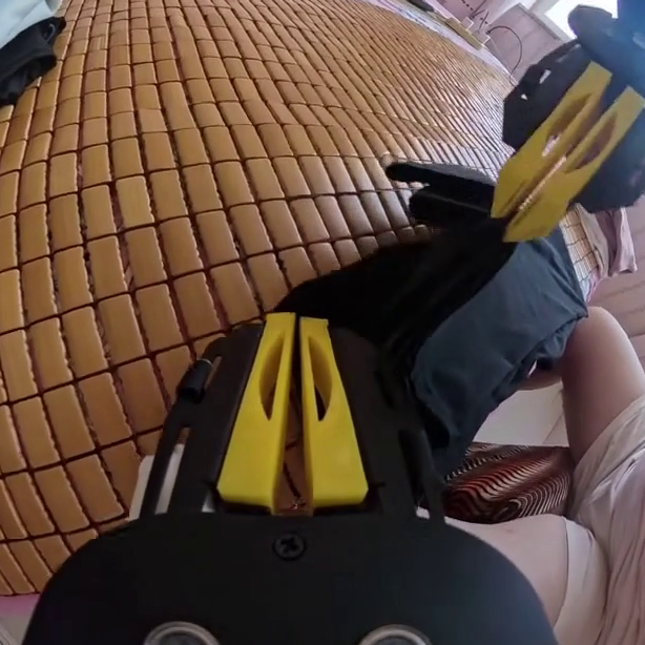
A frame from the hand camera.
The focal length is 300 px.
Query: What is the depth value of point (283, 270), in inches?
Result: 9.0 in
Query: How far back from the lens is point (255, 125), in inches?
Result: 9.8 in
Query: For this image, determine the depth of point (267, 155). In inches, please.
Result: 9.6 in
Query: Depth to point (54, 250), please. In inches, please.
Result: 5.9 in
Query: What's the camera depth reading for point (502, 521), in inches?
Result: 12.3 in
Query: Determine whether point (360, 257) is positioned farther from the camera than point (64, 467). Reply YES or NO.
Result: YES
